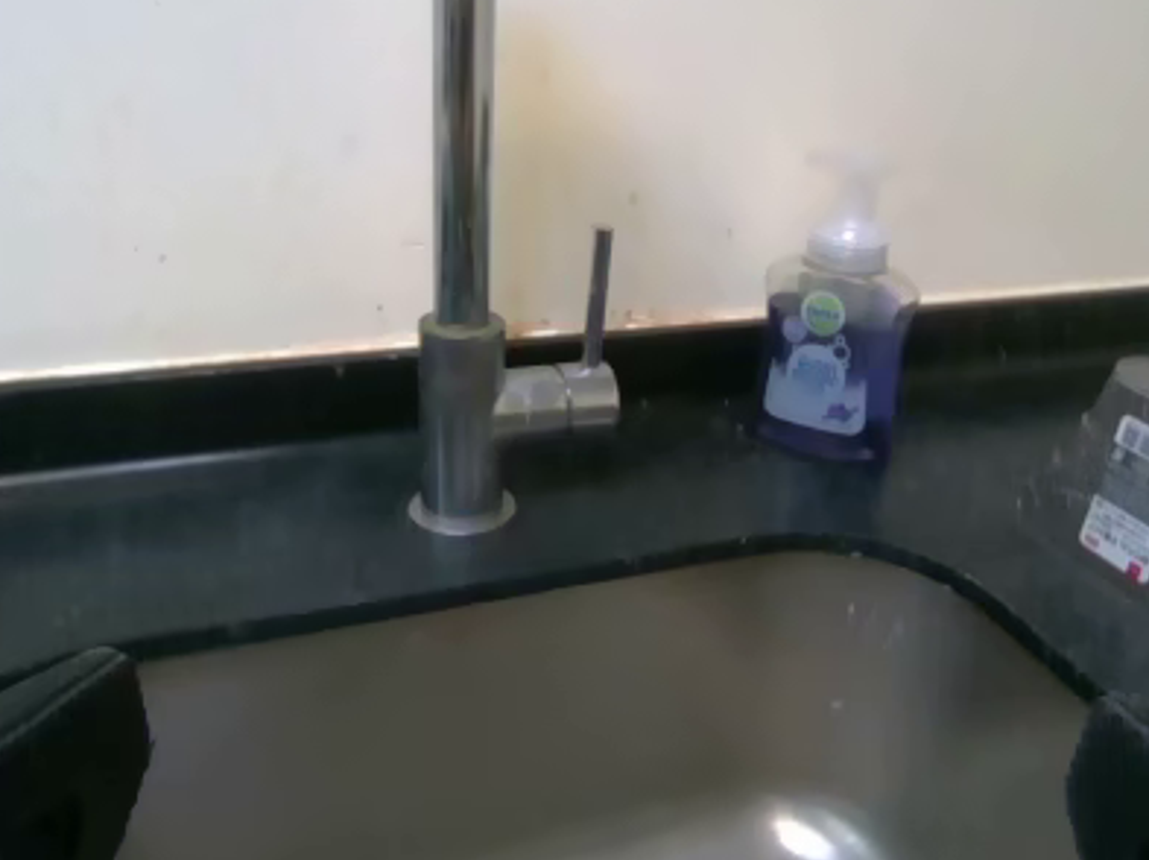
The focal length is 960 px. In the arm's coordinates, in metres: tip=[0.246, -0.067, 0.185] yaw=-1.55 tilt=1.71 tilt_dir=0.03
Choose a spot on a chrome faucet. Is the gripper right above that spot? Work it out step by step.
Chrome faucet: pixel (457, 206)
Going straight down, the gripper lands: below the image
Offset right in the image ≈ -0.079 m
Offset up in the image ≈ 0.279 m
Image right, in the arm's axes = (cos(yaw), sin(yaw)) = (cos(-1.55), sin(-1.55)) = (0.021, -1.000)
Image up, in the arm's axes = (-sin(yaw), cos(yaw)) = (1.000, 0.021)
Move = offset right × image right + offset up × image up = -0.079 × (0.021, -1.000) + 0.279 × (1.000, 0.021) = (0.277, 0.085) m
Target = tip + move = (0.246, -0.067) + (0.277, 0.085) = (0.523, 0.018) m
Length of the move = √(0.277² + 0.085²) = 0.290 m
Lined up (within 0.02 m)? 0.290 ≥ 0.02, so no
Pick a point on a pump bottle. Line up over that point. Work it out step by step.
Pump bottle: pixel (843, 337)
Going straight down, the gripper lands: below the image
Offset right in the image ≈ 0.085 m
Offset up in the image ≈ 0.353 m
Image right, in the arm's axes = (cos(yaw), sin(yaw)) = (cos(-1.55), sin(-1.55)) = (0.021, -1.000)
Image up, in the arm's axes = (-sin(yaw), cos(yaw)) = (1.000, 0.021)
Move = offset right × image right + offset up × image up = 0.085 × (0.021, -1.000) + 0.353 × (1.000, 0.021) = (0.355, -0.078) m
Target = tip + move = (0.246, -0.067) + (0.355, -0.078) = (0.601, -0.145) m
Length of the move = √(0.355² + (-0.078)²) = 0.363 m
Lined up before moving (within 0.02 m)? 0.363 ≥ 0.02, so no
